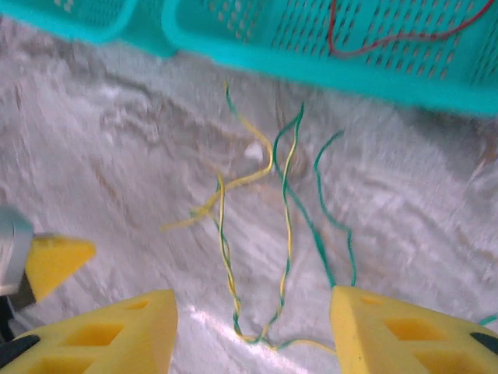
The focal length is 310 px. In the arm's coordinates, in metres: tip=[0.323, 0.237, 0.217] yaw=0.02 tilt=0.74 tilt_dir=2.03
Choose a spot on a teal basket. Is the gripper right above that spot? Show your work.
Teal basket: at (272, 37)
Where the gripper would land: (332, 268)
Error right in the image ≈ -0.040 m
Error up in the image ≈ 0.235 m
Image right, in the arm's axes = (cos(yaw), sin(yaw)) = (cos(0.02), sin(0.02)) = (1.000, 0.020)
Image up, in the arm's axes = (-sin(yaw), cos(yaw)) = (-0.020, 1.000)
Move = error right · image right + error up · image up = -0.040 · (1.000, 0.020) + 0.235 · (-0.020, 1.000) = (-0.045, 0.234) m
New position = tip + move = (0.323, 0.237) + (-0.045, 0.234) = (0.278, 0.471) m
Length of the move = √((-0.045)² + 0.234²) = 0.238 m
Lined up (within 0.02 m)? 0.238 ≥ 0.02, so no
